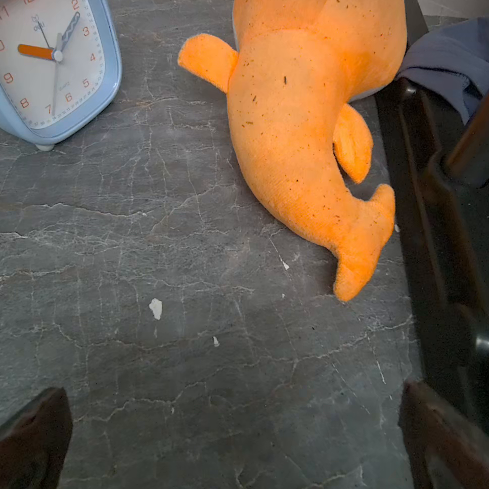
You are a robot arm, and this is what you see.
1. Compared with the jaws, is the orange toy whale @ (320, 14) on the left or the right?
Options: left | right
right
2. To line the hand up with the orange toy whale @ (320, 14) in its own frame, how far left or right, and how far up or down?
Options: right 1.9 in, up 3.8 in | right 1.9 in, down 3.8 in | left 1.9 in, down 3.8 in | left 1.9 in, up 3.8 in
right 1.9 in, up 3.8 in
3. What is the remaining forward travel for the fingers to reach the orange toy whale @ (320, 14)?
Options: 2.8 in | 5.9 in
5.9 in
